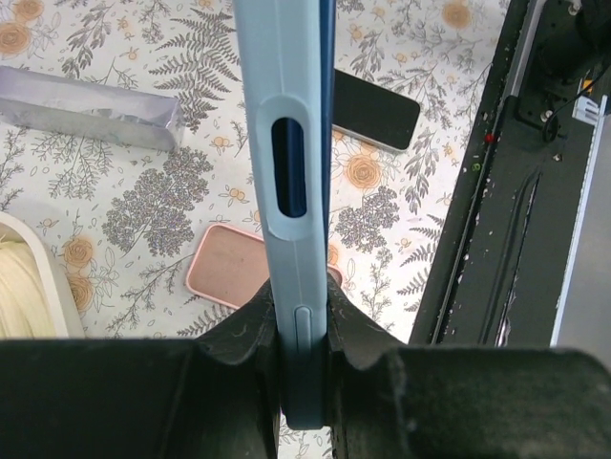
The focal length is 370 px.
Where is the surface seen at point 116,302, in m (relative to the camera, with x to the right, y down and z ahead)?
(-0.186, 0.068, 0.362)

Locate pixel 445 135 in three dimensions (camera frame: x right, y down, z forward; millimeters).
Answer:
(167, -118, 447)

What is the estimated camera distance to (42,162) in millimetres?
379

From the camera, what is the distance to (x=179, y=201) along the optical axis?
1.278ft

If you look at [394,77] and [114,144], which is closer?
[114,144]

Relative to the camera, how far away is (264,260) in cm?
38.5

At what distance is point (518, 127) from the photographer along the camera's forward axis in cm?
46.0

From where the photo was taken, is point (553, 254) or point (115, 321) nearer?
point (115, 321)

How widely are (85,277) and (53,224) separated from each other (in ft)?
0.21

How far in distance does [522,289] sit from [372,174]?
0.21 metres

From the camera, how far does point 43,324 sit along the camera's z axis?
1.041 ft

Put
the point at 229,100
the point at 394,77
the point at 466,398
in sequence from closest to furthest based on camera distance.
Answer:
the point at 466,398 < the point at 229,100 < the point at 394,77

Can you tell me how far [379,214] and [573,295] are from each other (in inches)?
9.62

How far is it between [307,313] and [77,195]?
1.237 ft

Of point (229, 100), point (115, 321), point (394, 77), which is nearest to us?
point (115, 321)

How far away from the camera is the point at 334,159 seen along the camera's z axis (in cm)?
42.2

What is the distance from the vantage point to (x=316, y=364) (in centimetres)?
9.7

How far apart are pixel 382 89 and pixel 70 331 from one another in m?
0.40

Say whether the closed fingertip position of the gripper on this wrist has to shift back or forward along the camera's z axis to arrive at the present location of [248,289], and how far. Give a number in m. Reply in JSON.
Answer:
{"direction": "forward", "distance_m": 0.228}

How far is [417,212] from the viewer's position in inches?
16.64

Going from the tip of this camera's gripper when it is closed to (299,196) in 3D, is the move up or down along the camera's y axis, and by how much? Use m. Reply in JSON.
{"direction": "up", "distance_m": 0.026}

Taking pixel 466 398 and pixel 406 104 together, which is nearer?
pixel 466 398

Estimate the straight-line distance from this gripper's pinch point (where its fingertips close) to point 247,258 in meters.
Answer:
0.24

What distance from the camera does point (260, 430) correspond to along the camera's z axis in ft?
0.23

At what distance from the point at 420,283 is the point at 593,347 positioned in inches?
8.36

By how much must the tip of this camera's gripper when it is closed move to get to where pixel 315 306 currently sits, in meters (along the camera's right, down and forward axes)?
(0.004, -0.002, -0.062)

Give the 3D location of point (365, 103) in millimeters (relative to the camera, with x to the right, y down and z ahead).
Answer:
(67, -149, 430)
